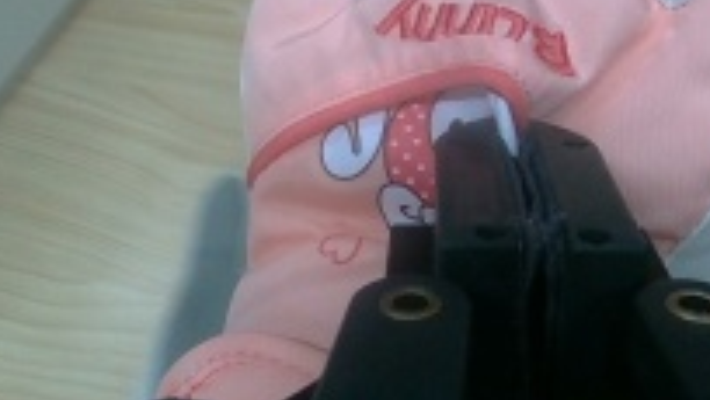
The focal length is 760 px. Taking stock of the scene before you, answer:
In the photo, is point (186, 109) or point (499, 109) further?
point (186, 109)

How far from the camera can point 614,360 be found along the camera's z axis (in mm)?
77

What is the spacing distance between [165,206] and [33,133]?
0.077m

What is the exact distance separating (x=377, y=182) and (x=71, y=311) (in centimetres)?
21.6

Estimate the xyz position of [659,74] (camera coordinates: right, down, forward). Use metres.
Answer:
(0.047, -0.019, 0.112)

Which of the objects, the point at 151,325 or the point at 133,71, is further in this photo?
the point at 133,71

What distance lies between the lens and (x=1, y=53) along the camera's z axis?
351 mm

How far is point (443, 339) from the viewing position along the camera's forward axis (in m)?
0.066

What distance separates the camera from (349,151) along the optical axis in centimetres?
12.0

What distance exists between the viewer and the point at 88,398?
0.279m

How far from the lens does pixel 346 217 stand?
12.3cm

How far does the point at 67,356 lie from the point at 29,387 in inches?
0.61

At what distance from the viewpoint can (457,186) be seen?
9.0cm

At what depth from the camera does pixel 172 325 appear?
11.46 inches

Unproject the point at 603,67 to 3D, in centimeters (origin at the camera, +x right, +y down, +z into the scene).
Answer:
(3.9, -2.1, 11.5)

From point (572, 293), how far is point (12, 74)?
34.5cm

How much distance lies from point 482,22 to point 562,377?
62mm

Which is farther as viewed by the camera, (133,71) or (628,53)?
(133,71)

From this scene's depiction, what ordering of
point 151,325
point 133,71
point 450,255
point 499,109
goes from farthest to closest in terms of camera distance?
point 133,71 > point 151,325 > point 499,109 > point 450,255

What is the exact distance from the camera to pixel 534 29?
117 millimetres

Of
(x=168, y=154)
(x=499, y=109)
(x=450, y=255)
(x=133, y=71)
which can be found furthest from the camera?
(x=133, y=71)

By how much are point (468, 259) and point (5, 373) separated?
0.838 ft

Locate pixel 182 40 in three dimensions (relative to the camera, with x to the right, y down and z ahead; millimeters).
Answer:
(-83, -79, 376)
